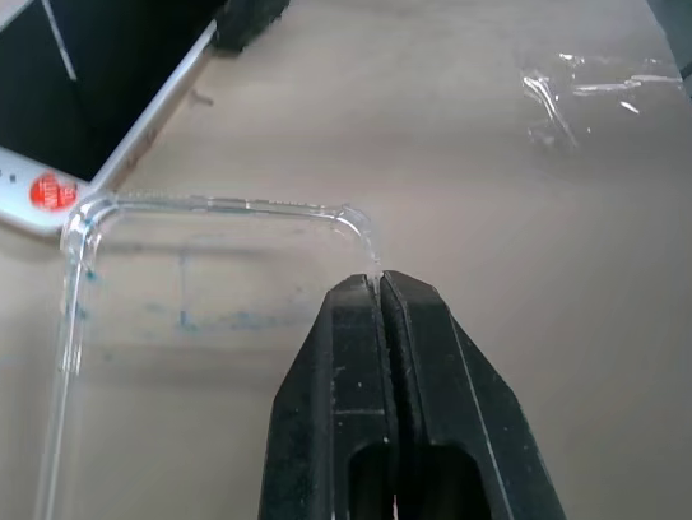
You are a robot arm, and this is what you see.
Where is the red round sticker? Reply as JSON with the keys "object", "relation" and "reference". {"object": "red round sticker", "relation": "on", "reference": "white edge of the dark-centred object"}
Please compare the surface at [510, 0] and the surface at [258, 13] and say which is nearer to the camera. The surface at [258, 13] is in front.
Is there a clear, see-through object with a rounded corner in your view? Yes, there is.
Estimate the camera's range to the case near [198, 302]. I need it in cm. Depth: 11.6 centimeters.
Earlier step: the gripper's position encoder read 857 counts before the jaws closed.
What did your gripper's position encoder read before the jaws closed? It read 857 counts.
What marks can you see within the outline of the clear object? There are faint blue smudges and streaks.
